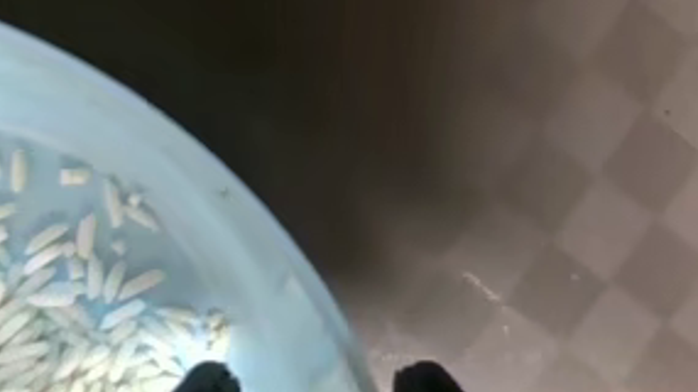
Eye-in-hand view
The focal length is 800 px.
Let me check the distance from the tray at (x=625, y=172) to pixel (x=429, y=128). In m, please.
Approximately 0.032 metres.
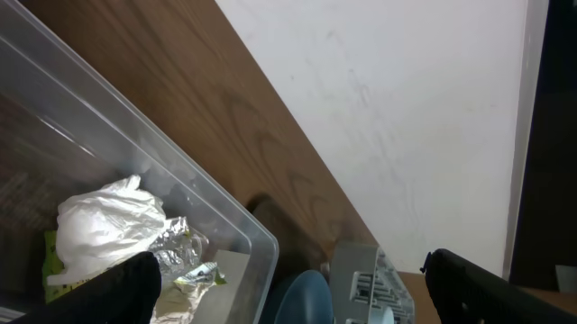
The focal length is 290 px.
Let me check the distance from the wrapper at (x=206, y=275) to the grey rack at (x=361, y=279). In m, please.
Approximately 0.445 metres.
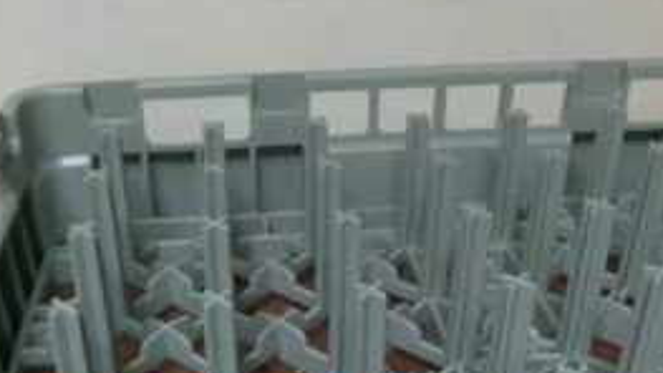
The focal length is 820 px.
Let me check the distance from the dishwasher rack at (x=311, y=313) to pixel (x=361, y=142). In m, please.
Approximately 0.115 metres.
